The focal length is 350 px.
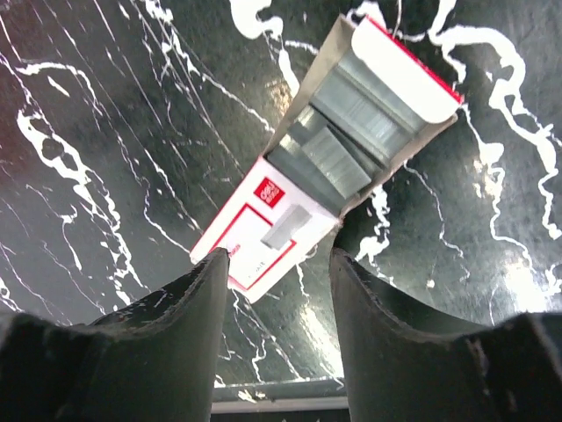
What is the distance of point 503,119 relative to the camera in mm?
107

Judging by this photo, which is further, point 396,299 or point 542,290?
point 542,290

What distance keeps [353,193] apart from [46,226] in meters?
0.188

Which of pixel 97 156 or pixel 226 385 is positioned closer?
pixel 97 156

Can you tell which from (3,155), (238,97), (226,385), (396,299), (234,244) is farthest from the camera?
(226,385)

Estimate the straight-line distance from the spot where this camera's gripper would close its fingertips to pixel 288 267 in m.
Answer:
0.005

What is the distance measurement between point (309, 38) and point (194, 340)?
9.9 cm

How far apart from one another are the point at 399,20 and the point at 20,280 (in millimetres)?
289

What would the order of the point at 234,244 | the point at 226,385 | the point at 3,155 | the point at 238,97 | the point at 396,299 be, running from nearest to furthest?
the point at 396,299 → the point at 238,97 → the point at 234,244 → the point at 3,155 → the point at 226,385

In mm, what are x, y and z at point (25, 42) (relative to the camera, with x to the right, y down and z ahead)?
(-111, -73, 145)

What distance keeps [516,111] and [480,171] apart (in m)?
0.021

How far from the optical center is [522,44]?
9.7cm

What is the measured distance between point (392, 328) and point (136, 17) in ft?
0.442

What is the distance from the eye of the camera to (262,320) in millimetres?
190

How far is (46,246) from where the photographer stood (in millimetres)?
216

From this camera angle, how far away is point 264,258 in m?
0.151

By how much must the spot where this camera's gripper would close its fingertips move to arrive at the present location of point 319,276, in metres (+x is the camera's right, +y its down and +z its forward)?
(0.018, 0.010, 0.013)

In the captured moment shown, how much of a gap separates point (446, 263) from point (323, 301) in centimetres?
6.0

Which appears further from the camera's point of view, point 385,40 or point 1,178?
point 1,178

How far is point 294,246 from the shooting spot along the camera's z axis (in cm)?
14.3

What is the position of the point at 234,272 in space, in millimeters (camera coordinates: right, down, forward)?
(-23, 27, 161)

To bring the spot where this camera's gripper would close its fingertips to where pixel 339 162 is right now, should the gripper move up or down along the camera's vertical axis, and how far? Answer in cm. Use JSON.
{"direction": "up", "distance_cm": 3.8}

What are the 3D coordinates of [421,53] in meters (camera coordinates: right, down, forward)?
(0.042, -0.050, 0.105)

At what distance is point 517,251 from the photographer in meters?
0.128

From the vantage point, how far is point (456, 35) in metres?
0.100

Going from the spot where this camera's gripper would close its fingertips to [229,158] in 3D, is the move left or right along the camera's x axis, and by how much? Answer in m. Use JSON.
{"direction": "left", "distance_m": 0.021}

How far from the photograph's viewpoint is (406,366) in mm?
60
